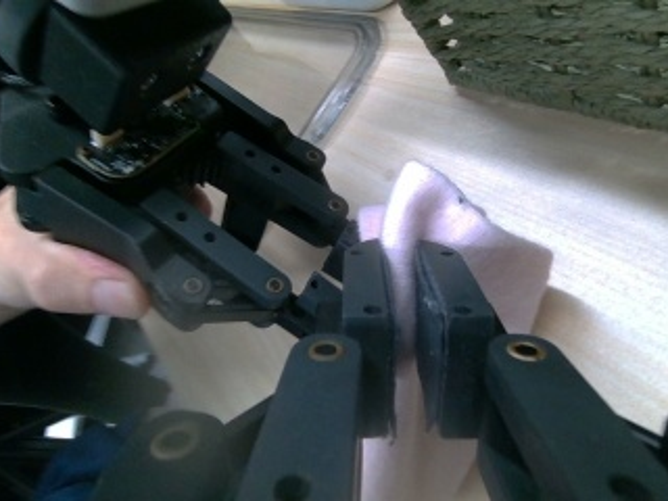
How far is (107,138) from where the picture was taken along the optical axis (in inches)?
5.26

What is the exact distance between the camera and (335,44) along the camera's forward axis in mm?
267

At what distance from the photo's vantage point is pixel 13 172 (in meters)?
0.121

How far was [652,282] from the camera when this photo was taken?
0.120 metres

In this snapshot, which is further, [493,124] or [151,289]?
[493,124]

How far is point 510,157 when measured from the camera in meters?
0.164

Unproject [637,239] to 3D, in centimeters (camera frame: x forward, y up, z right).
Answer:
(12.7, 0.3, 8.8)

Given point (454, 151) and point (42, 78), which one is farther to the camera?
point (454, 151)

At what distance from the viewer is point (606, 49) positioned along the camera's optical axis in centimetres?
11.9

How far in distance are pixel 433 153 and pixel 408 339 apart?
0.397ft

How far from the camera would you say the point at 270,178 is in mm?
162

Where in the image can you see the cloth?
[485, 259]

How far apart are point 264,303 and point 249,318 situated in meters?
0.011

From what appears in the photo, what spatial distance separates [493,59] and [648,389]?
11.7cm

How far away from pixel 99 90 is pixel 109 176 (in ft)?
0.078

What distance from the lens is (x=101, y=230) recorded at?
4.93 inches

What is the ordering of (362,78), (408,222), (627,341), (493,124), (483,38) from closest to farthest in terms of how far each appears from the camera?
(408,222), (627,341), (483,38), (493,124), (362,78)

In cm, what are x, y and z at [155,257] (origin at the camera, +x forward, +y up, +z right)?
(12.7, -0.2, -4.9)
